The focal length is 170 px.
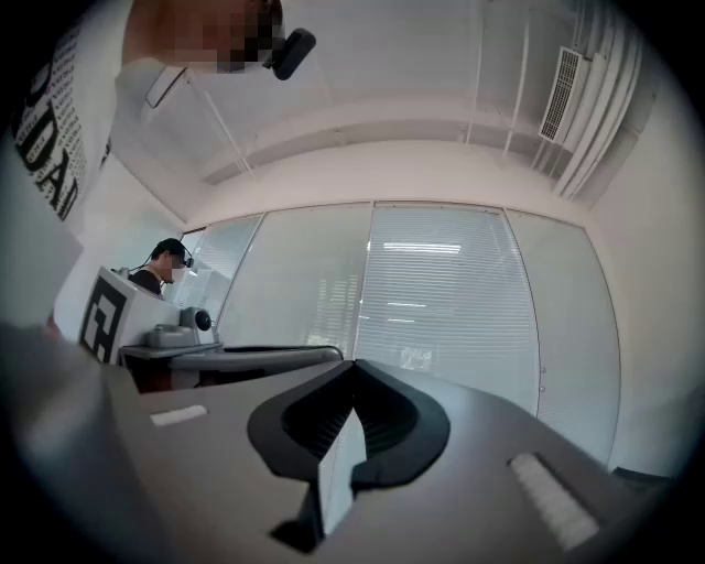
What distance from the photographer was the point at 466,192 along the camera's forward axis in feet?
3.315

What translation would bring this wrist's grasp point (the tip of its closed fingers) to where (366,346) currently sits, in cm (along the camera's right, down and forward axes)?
(6.9, 27.6, 66.8)

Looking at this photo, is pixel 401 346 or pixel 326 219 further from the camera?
pixel 326 219

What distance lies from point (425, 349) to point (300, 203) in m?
1.329

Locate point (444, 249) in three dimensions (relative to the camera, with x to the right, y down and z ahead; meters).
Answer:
(0.533, -0.173, 0.894)

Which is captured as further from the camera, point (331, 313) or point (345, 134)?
point (345, 134)

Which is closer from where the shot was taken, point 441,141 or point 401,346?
point 401,346

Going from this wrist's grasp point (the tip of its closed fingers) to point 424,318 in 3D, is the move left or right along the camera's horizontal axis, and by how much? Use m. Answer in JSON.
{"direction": "right", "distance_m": 0.359}

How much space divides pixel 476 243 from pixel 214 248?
6.931ft

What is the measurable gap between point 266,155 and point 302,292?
1783 mm

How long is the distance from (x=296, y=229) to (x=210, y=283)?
2.850ft

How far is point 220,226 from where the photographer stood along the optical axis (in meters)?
1.392

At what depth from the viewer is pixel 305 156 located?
1540mm

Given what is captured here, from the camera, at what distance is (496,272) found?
0.787 meters

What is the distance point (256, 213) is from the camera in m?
1.314

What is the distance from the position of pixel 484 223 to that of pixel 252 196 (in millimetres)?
2032

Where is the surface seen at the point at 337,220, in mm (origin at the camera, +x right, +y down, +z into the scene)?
(-109, -399, 1097)

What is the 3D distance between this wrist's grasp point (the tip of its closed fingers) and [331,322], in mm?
771

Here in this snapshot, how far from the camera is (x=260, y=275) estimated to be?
3.441 feet

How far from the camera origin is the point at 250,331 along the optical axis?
91.1 cm

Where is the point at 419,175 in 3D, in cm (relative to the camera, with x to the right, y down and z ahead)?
(51.9, -81.9, 114.0)

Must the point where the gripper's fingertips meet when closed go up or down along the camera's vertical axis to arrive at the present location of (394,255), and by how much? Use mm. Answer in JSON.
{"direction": "up", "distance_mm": 191}

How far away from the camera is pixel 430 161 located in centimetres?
119.5

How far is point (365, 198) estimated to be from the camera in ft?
3.695

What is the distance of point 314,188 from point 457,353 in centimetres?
150.9
